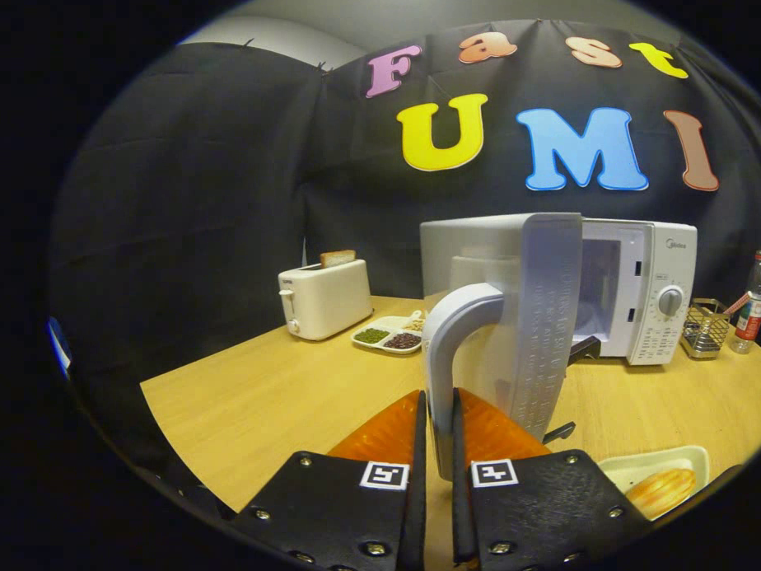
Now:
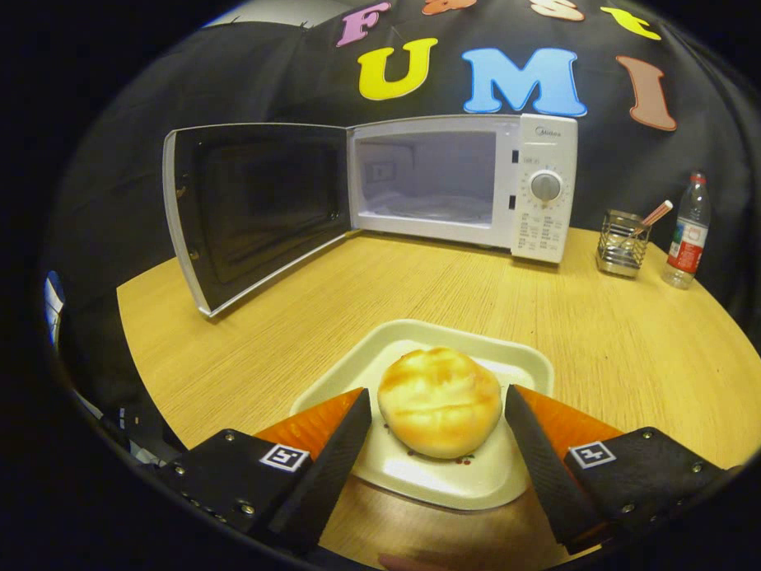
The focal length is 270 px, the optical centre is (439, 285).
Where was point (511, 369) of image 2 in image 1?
[685, 465]
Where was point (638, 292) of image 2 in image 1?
[722, 370]
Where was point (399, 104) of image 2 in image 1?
[452, 176]
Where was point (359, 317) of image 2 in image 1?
hidden
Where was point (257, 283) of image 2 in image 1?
hidden
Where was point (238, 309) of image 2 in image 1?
hidden
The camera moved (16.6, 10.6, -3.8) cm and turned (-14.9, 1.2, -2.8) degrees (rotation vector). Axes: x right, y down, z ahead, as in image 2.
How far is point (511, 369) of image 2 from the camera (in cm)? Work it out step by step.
Match in image 1: (685, 465)
Lens distortion: too large to triangulate
Depth by eye ~ 19.9 cm
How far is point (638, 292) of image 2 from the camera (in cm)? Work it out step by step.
Match in image 1: (722, 370)
Lens distortion: too large to triangulate
Depth by eye ~ 30.4 cm
